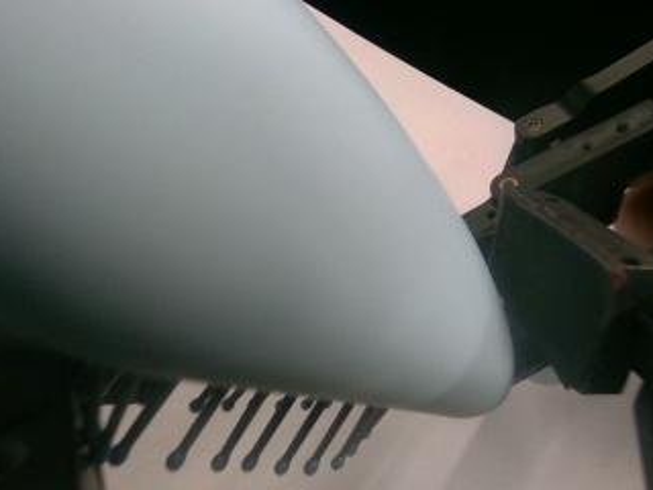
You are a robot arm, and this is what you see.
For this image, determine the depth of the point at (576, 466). 0.19 metres
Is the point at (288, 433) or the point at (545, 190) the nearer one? the point at (545, 190)
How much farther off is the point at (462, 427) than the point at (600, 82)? 0.07 metres
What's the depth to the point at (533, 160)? 0.12 metres
